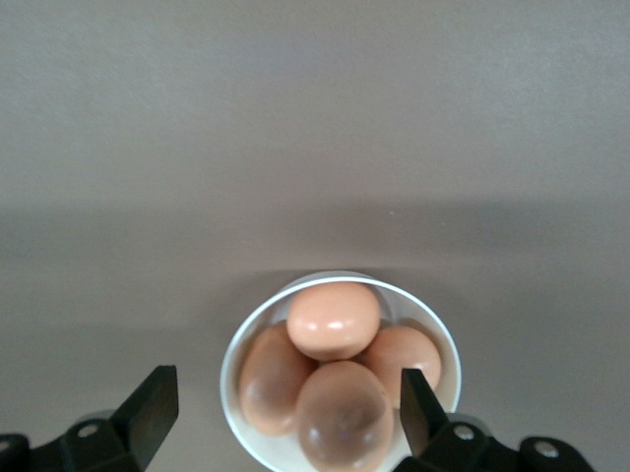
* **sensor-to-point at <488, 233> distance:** 22 cm
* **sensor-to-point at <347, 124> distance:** 20 cm
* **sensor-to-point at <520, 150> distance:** 21 cm
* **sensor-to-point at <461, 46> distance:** 20 cm
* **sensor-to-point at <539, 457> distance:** 9 cm
